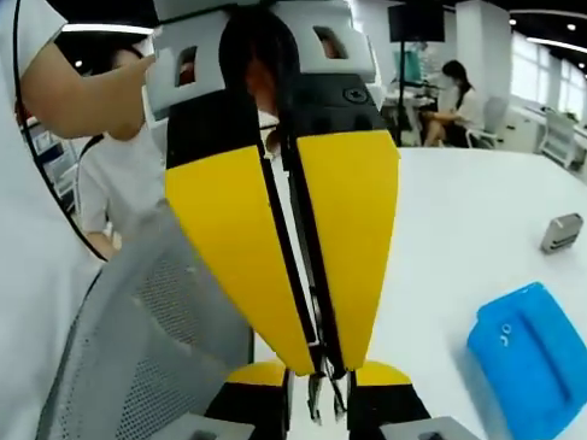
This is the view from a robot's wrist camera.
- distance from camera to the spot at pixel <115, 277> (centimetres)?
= 19.7
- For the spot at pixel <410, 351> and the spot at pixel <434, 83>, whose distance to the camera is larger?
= spot at pixel <434, 83>
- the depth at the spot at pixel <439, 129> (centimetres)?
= 177.3
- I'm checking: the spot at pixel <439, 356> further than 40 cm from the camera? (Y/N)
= N.
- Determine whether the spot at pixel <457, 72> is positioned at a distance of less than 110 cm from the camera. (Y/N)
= N.
